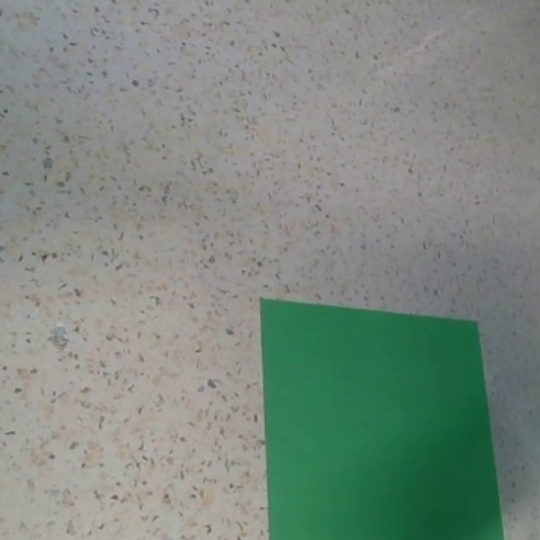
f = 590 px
How much reach is still needed along the approach axis to get level with the green paper @ column 383, row 493? (in m) -> Roughly 0.163 meters.
How far should you strafe to line up with the green paper @ column 383, row 493? (in m) -> Right: 0.065 meters.
Vertical misalignment, gripper frame, to the green paper @ column 383, row 493: how much and which way? (in m) -> Down: 0.184 meters.
